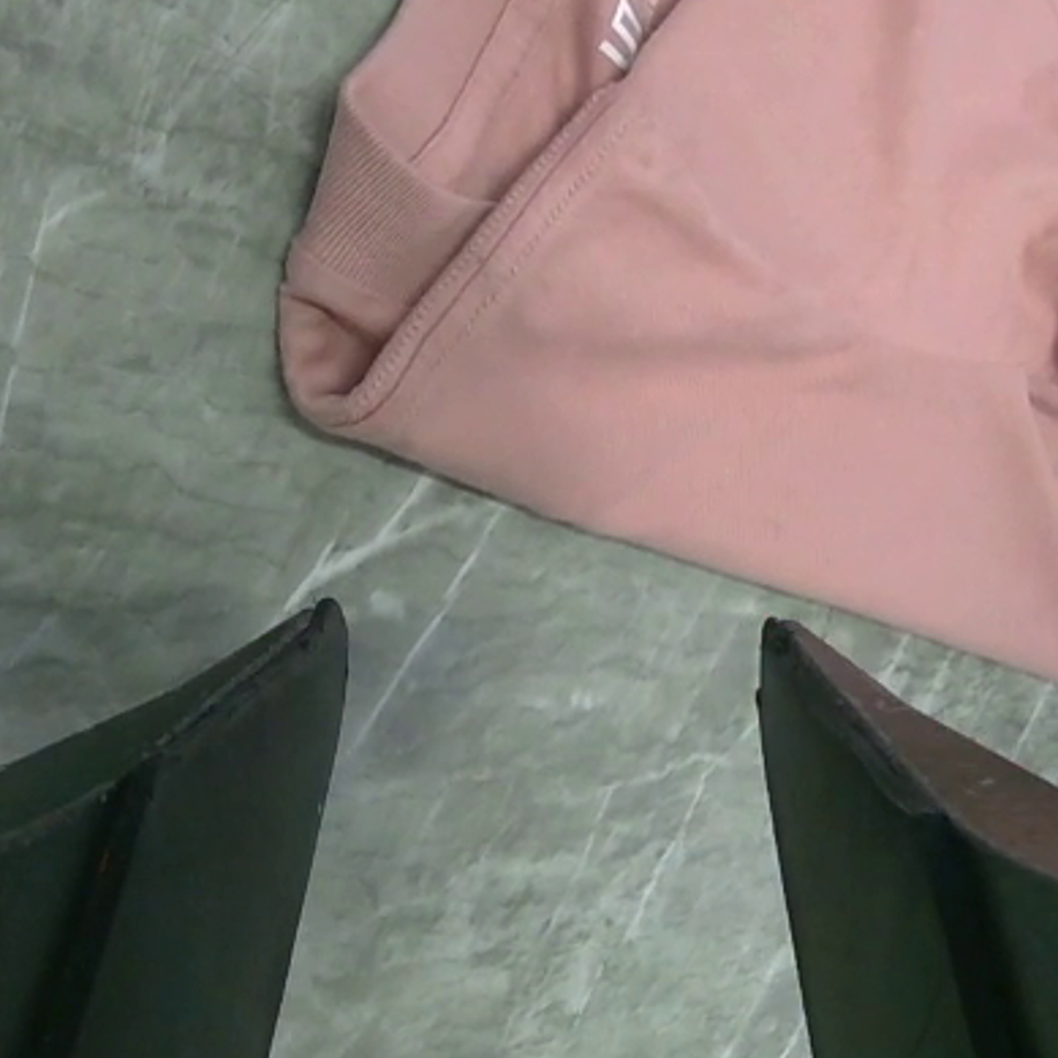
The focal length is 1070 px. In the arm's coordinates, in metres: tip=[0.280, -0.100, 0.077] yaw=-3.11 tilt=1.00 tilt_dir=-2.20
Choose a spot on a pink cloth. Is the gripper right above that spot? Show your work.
Pink cloth: at (828, 224)
Where the gripper would land: (316, 564)
Gap right in the picture ≈ 0.140 m
Gap up in the picture ≈ 0.071 m
Picture right, in the arm's axes = (cos(yaw), sin(yaw)) = (cos(-3.11), sin(-3.11)) = (-1.000, -0.032)
Picture up, in the arm's axes = (-sin(yaw), cos(yaw)) = (0.032, -1.000)
Move = gap right × picture right + gap up × picture up = 0.140 × (-1.000, -0.032) + 0.071 × (0.032, -1.000) = (-0.138, -0.075) m
Target = tip + move = (0.280, -0.100) + (-0.138, -0.075) = (0.142, -0.175) m
Distance to move = √((-0.138)² + (-0.075)²) = 0.157 m
Lined up (within 0.02 m)? 0.157 ≥ 0.02, so no
